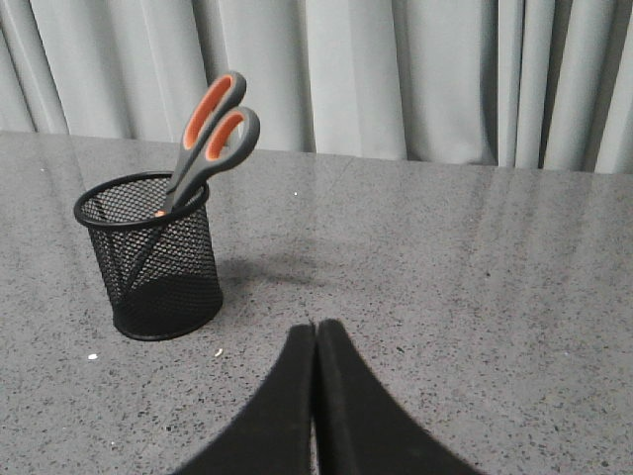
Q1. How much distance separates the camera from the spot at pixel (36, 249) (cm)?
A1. 47.5cm.

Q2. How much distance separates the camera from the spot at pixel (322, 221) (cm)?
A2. 50.8cm.

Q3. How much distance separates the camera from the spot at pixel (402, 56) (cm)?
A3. 63.1cm.

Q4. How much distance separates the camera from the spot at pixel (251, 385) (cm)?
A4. 31.0cm.

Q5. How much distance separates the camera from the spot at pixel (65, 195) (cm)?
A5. 59.1cm.

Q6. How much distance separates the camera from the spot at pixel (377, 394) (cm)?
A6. 8.1cm.

